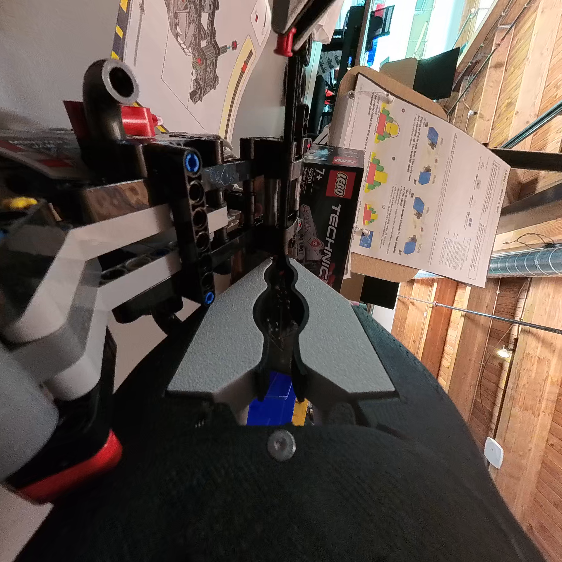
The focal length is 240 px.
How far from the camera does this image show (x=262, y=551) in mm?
37

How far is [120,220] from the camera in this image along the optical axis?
61 mm

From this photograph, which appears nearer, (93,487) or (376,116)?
(93,487)

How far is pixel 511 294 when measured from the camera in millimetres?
3452

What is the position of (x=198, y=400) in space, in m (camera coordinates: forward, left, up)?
(0.062, 0.022, -0.031)

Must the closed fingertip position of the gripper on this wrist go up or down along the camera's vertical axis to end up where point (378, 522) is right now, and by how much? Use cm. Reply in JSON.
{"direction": "down", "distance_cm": 5.5}

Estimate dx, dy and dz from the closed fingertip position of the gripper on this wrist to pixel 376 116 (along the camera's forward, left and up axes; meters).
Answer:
(0.250, -0.163, 0.266)

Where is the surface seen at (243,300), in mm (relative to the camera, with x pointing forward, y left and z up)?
(97, 15, -8)

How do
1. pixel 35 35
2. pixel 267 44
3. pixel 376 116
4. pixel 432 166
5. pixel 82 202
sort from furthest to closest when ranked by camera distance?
1. pixel 432 166
2. pixel 376 116
3. pixel 267 44
4. pixel 35 35
5. pixel 82 202

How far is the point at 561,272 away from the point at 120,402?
3.07 metres

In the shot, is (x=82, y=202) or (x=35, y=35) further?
(x=35, y=35)

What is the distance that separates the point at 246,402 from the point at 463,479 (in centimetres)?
5.5

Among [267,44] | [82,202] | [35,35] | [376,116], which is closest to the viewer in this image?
[82,202]

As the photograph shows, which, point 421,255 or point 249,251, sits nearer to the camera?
point 249,251

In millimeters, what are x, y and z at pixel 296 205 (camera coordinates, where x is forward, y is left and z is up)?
(136, -9, 43)

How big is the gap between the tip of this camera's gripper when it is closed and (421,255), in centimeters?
40.3

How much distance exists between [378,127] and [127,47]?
402mm

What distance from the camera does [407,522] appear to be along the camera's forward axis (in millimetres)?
40

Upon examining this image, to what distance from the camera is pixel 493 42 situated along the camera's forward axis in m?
4.65

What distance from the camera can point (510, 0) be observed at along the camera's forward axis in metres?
4.22

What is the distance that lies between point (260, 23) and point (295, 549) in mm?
335

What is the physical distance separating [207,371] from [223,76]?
0.818 ft

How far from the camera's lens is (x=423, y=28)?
14.267ft

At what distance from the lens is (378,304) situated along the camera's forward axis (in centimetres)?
157.8

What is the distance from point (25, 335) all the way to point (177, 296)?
0.176 ft

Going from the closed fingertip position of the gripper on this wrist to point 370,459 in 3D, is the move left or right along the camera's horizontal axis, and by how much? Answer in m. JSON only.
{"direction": "right", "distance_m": 0.018}

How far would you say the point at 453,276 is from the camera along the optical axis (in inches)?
19.35
